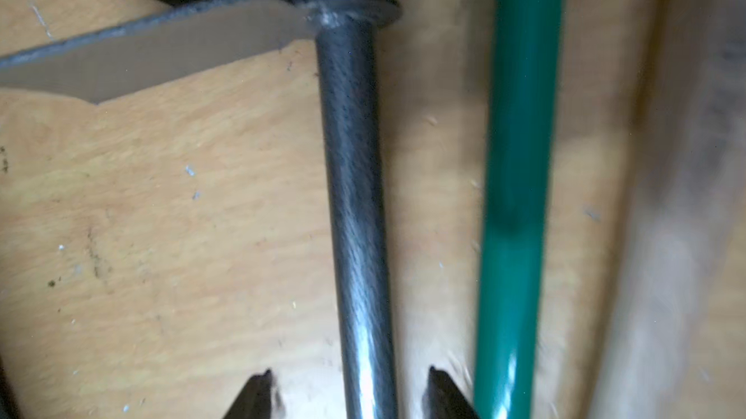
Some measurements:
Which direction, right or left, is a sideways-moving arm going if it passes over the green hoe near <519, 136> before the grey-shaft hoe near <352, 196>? left
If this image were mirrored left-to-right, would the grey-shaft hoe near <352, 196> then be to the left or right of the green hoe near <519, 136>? right
